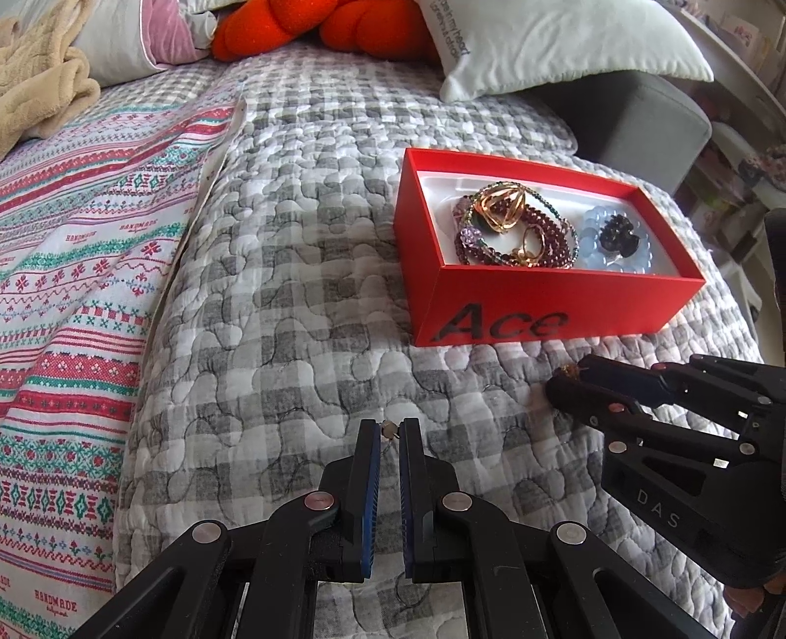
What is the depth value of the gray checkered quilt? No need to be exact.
176mm
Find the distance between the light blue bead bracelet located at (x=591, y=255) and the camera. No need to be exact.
176mm
